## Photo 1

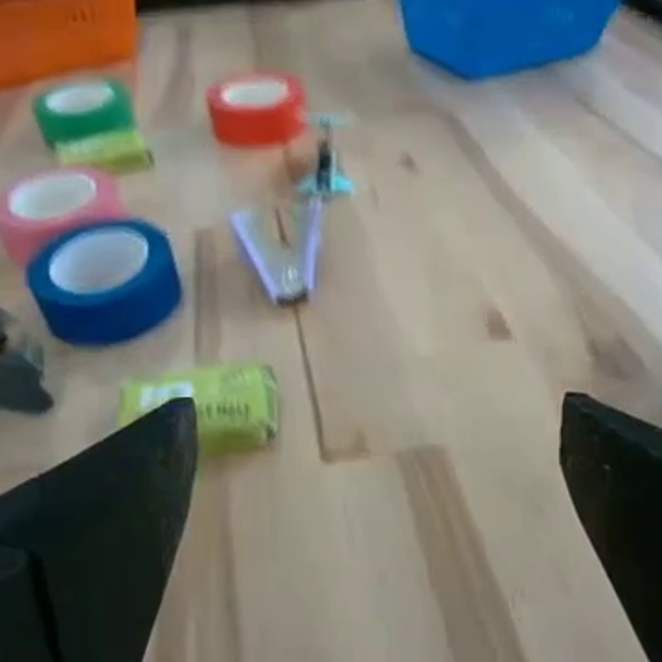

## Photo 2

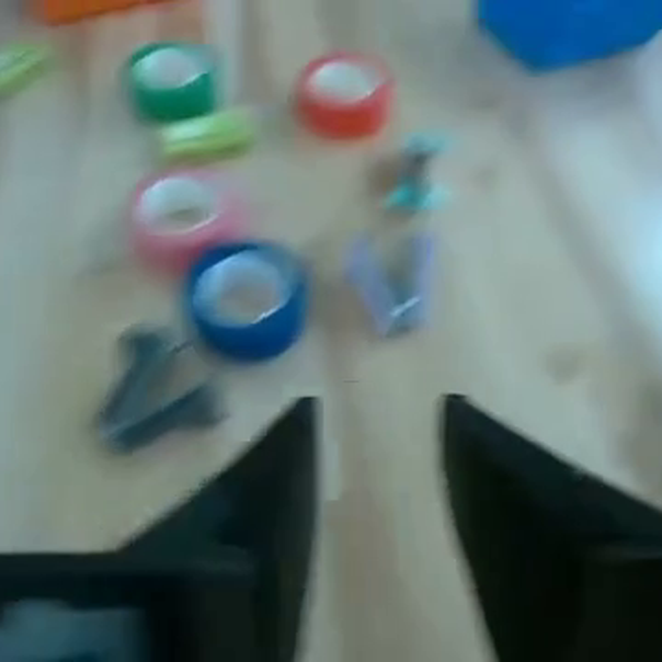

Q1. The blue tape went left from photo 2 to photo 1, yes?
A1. yes

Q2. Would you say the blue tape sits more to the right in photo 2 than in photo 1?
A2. yes

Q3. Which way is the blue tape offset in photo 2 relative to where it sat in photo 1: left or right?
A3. right

